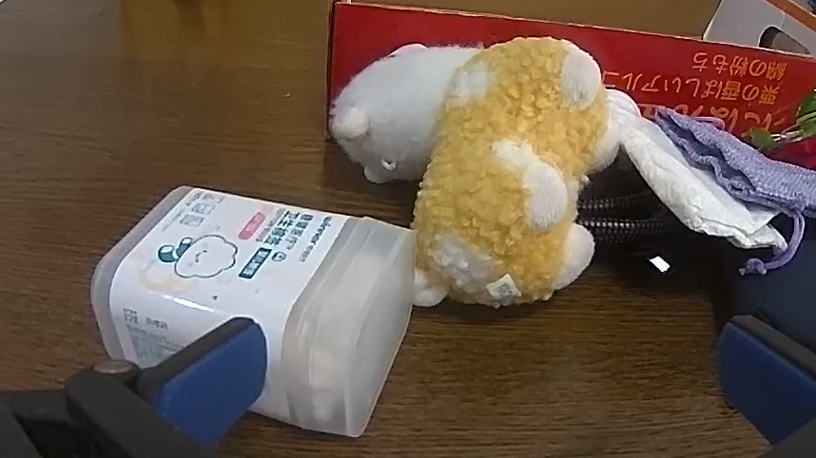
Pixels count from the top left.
i wonder if the yellow plush @ (x=522, y=128) is wider than 20 millimetres
yes

